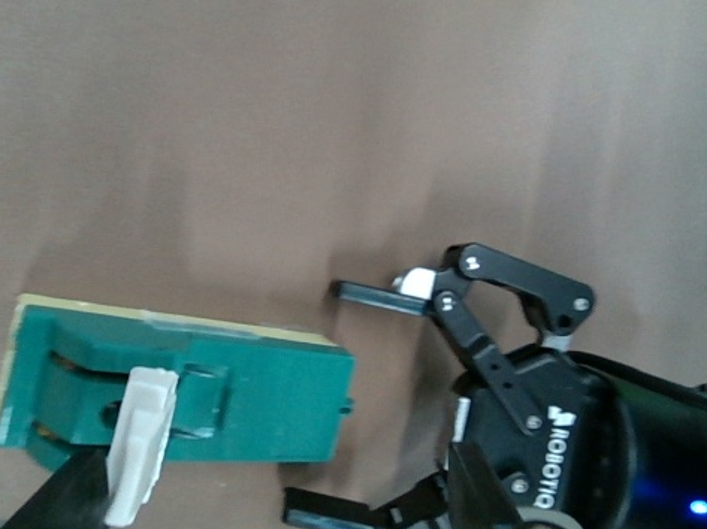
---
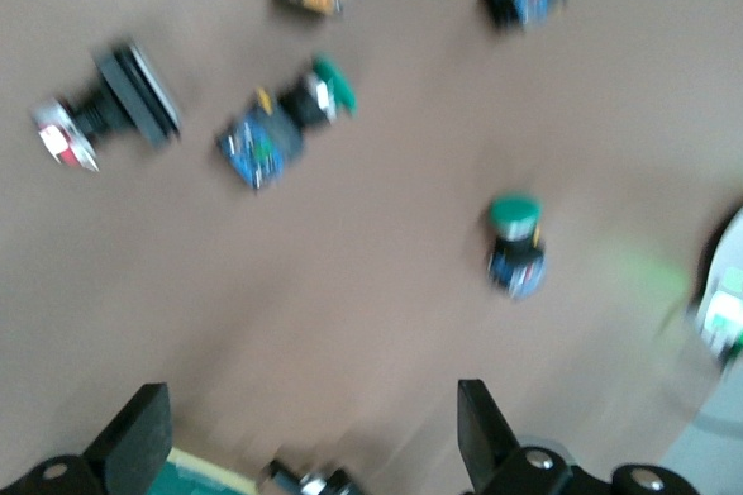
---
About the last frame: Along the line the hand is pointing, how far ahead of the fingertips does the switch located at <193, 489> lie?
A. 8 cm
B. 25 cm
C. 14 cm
C. 14 cm
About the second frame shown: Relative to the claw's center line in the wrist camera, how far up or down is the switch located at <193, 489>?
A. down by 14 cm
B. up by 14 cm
A. down by 14 cm
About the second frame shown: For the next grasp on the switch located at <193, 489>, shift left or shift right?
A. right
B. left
B. left
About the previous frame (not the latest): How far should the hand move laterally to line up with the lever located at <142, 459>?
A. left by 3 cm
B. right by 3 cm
A. left by 3 cm
